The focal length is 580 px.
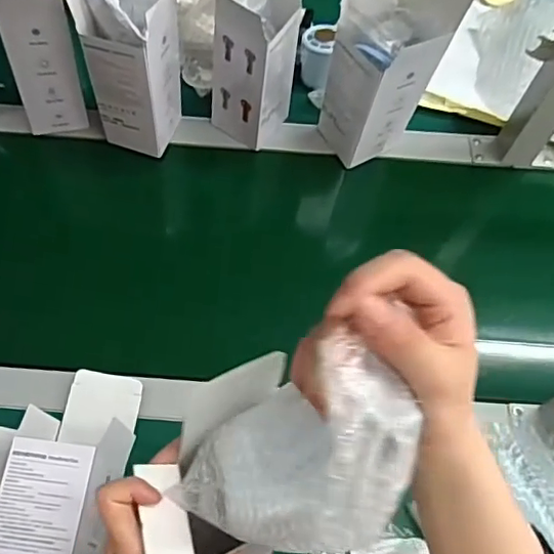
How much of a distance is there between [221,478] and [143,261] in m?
0.54

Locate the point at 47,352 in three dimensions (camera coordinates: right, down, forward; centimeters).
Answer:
(-32.6, 10.8, 79.7)

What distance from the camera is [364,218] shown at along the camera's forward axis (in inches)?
33.95

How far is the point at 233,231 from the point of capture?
0.86m

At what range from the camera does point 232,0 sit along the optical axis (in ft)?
1.88

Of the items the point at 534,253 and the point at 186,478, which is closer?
the point at 186,478

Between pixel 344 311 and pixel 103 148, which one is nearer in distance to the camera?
pixel 344 311

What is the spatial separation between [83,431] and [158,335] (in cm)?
33.0

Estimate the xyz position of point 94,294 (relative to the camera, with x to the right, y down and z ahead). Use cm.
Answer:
(-26.1, 2.5, 81.1)

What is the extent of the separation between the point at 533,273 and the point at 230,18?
744 millimetres

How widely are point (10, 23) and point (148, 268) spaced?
0.36m

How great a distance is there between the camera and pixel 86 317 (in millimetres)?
813

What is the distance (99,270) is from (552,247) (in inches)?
29.99

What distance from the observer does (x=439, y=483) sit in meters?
0.29

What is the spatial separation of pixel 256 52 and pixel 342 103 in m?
0.12

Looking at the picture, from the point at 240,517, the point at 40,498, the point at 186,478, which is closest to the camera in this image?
the point at 240,517

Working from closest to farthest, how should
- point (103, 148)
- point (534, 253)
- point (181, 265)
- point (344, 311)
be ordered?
point (344, 311), point (103, 148), point (181, 265), point (534, 253)

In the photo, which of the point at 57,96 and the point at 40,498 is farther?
the point at 57,96

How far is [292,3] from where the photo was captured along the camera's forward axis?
61.7 centimetres

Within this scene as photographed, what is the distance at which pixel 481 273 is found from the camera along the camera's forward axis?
3.658 feet

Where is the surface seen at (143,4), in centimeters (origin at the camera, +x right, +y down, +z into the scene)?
(-12.7, -25.8, 55.4)

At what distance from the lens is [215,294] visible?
87.2 centimetres

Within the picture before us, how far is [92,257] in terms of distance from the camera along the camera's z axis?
0.80 m
